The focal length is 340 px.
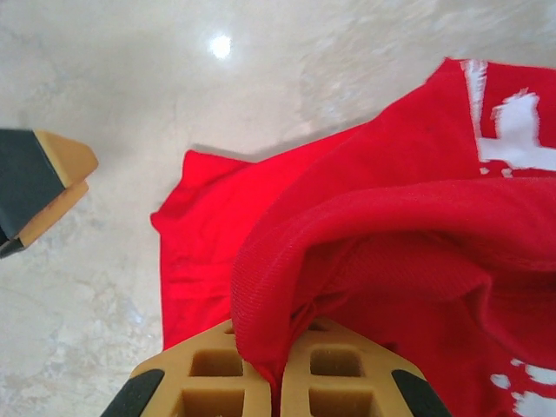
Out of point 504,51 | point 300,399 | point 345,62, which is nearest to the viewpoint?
point 300,399

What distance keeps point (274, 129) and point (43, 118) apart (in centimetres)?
28.7

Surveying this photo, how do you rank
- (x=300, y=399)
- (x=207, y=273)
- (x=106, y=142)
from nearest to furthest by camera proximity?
1. (x=300, y=399)
2. (x=207, y=273)
3. (x=106, y=142)

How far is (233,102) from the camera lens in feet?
0.955

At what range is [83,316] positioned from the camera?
350 millimetres

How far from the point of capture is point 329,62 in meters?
0.260

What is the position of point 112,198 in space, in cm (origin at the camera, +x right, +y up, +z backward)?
(-16.3, 0.8, -33.9)

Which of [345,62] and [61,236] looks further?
[61,236]

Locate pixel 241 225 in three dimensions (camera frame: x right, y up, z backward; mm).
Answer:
(-28, -15, -272)

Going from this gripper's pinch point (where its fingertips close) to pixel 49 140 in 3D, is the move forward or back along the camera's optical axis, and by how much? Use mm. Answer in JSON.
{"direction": "forward", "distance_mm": 97}

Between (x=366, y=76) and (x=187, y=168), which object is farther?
(x=187, y=168)

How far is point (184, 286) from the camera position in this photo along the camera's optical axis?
0.950 ft

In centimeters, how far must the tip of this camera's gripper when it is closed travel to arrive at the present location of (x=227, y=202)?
19.1

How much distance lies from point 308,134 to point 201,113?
4.02 inches

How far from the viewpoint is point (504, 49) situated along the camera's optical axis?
0.217 meters

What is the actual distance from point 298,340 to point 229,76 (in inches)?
10.36

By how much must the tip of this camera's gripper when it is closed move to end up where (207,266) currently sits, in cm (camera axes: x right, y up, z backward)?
(-5.8, -1.6, -19.0)

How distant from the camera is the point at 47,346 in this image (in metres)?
0.369

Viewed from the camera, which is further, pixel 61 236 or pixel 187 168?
pixel 61 236

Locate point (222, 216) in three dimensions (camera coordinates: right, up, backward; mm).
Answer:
(-43, -8, -278)

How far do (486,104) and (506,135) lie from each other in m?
0.021

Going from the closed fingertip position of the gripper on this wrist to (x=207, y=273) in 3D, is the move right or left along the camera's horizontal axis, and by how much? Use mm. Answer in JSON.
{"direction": "left", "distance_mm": 57}

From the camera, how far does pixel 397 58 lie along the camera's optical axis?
0.793ft

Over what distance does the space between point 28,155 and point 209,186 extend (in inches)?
5.10

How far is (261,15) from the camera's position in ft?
0.930

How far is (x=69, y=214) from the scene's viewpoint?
1.188ft

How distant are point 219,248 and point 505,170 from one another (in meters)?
0.203
